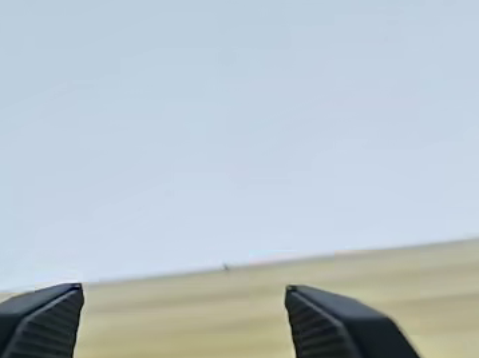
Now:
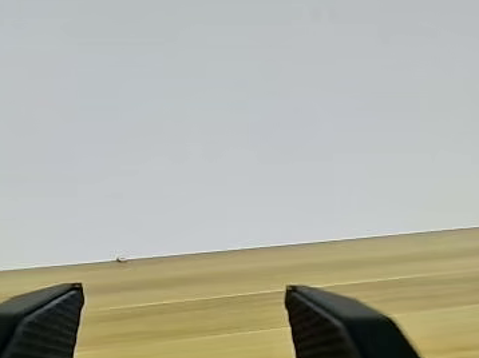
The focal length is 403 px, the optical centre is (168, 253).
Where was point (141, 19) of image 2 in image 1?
[255, 18]
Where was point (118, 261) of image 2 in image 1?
[226, 269]
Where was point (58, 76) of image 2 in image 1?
[172, 85]
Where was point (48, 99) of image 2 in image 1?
[163, 109]
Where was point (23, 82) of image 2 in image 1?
[140, 94]
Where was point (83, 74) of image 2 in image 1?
[197, 80]
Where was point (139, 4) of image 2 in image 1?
[254, 3]
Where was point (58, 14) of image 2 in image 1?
[173, 24]
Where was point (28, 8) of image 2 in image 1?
[145, 22]
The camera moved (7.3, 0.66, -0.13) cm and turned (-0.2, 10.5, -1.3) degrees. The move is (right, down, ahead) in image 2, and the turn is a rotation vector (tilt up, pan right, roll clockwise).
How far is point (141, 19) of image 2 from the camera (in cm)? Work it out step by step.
Match in image 1: (255, 18)
Lens distortion: small
With the camera's turn undone = (255, 18) rotated by (0.2, -10.5, 1.3) degrees = (185, 23)
Shift in x = 185 - 141 = 44 px
Pixels from centre = 185 - 168 = 17 px
Depth = (focal length * move right - pixels from centre * move ahead) / shift = (403 * 7.3 - 17 * (-0.13)) / 44 = (2941.9 - (-2.21)) / 44 = 2944.11 / 44 = 66.9 cm
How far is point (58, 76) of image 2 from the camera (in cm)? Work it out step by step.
Match in image 1: (172, 85)
Lens distortion: small
With the camera's turn undone = (172, 85) rotated by (0.2, -10.5, 1.3) degrees = (101, 80)
Shift in x = 101 - 58 = 43 px
Pixels from centre = 101 - 168 = -67 px
Depth = (focal length * move right - pixels from centre * move ahead) / shift = (403 * 7.3 - (-67) * (-0.13)) / 43 = (2941.9 - 8.71) / 43 = 2933.19 / 43 = 68.2 cm
